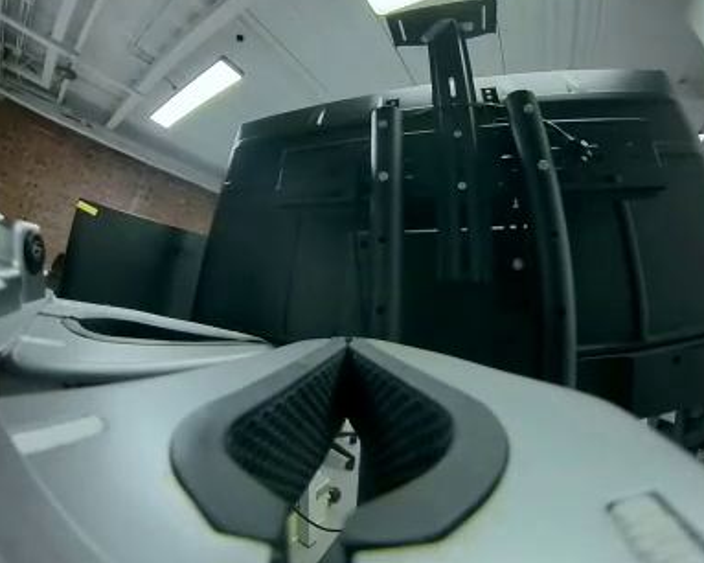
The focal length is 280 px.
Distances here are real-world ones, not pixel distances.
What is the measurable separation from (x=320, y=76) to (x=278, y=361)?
7.603 ft

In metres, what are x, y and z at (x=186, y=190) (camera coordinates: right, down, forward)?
(-2.261, -1.130, 3.262)

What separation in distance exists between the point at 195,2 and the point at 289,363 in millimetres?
2210

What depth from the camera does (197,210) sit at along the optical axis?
3.433 metres

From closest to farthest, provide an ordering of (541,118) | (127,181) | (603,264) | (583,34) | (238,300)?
(541,118), (603,264), (238,300), (583,34), (127,181)

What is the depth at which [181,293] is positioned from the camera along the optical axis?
0.743m

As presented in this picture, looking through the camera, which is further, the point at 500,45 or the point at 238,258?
the point at 500,45

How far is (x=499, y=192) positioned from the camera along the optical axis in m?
0.348

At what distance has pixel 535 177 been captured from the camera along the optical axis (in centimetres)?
29.2

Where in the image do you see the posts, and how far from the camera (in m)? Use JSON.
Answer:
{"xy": [456, 181], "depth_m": 0.366}

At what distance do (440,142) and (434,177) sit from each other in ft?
0.200

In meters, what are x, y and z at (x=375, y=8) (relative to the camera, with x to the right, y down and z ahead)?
(0.112, -1.194, 0.841)

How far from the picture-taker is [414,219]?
1.382 feet

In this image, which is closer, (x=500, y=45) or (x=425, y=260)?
(x=425, y=260)

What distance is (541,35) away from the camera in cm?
112.8

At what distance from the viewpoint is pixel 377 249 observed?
360 millimetres

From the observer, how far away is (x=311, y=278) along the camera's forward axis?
1.703ft

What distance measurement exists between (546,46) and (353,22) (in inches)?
54.04
